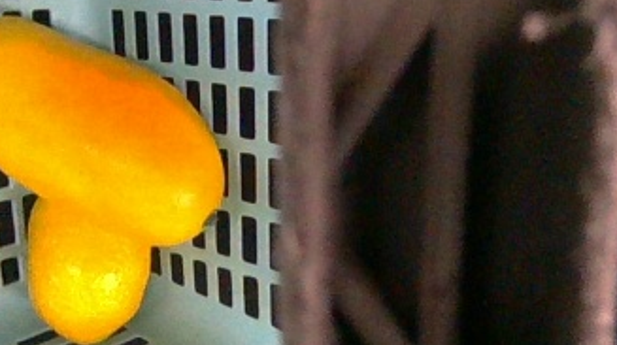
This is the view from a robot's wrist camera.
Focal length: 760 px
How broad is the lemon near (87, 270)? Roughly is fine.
5 cm.
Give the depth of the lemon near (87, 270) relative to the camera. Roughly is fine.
31 cm.
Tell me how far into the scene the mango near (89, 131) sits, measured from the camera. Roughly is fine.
28 cm.
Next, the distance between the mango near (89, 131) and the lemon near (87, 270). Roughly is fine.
6 cm.
